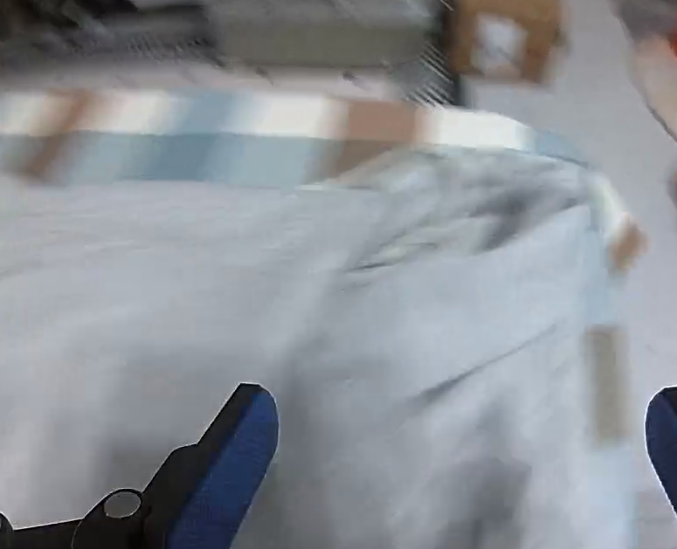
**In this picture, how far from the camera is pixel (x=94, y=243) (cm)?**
26.3

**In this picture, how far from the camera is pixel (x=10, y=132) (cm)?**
37.3

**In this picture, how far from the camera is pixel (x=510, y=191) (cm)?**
28.9

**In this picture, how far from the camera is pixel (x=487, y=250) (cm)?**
25.2

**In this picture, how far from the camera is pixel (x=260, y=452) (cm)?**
11.0

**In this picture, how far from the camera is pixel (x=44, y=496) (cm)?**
19.8

